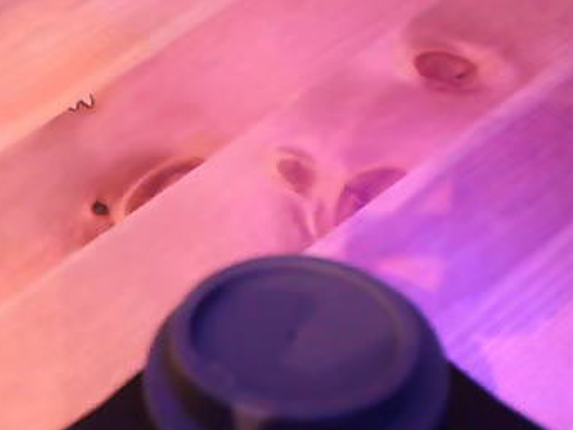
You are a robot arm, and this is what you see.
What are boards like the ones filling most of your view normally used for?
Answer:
They are normally used to make things like tabletops, furniture and floors.
The point at 63,115 — depth?
Answer:
It's about 263 millimeters away.
Of the point at pixel 294,366 and the point at 63,21, which one is farther from the camera?
Answer:
The point at 63,21 lies farther out.
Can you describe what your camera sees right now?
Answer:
I see a pale wooden surface with diagonal planks and several darker knots, lit in orange, pink and purple. A blurry, dark blue round object with a raised rim is close to me at the bottom of the view, with black areas on either side of it.
Depth to the point at 157,102, please.
Answer:
It's about 265 millimeters away.
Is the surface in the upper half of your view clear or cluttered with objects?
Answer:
Clear of objects
I'm wondering how far the point at pixel 294,366 is from the point at 157,102.
Answer:
They're about 198 millimeters apart.
